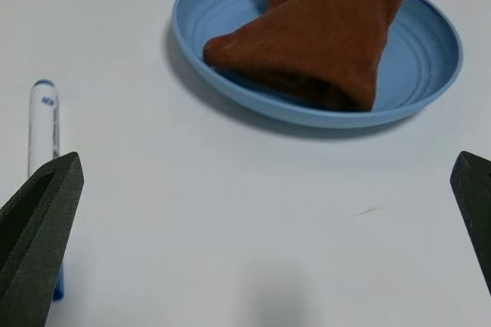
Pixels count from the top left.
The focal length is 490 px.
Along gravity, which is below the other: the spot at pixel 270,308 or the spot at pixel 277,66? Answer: The spot at pixel 270,308.
